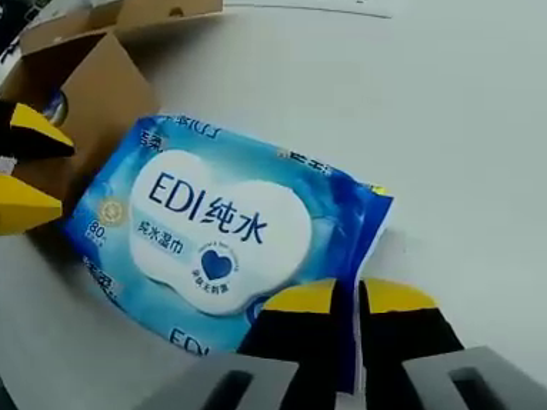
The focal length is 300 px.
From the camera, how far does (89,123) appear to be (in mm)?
191

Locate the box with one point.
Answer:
(89, 75)

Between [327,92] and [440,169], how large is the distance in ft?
0.332

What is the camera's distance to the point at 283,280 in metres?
0.130

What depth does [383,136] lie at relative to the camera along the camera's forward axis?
18.1 cm

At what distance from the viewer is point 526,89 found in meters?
0.159

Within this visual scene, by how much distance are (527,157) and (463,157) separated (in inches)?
1.92

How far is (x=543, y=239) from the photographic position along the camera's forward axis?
122 millimetres

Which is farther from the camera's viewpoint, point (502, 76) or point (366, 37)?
point (366, 37)

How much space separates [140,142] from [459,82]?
233 millimetres

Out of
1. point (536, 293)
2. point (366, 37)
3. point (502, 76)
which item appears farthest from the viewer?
point (366, 37)

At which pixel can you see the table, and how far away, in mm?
(532, 96), 155 mm

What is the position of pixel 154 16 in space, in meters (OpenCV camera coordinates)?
(-0.111, -0.148, 0.205)

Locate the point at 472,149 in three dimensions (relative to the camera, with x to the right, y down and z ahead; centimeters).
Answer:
(12.4, -3.2, 15.8)

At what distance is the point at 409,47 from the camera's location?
20.7 centimetres

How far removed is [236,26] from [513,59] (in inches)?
11.11

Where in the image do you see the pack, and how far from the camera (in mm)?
(224, 225), 146 mm

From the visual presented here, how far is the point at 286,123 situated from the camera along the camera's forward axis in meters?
0.207

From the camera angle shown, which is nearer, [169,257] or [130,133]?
[169,257]

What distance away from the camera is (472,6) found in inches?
8.32
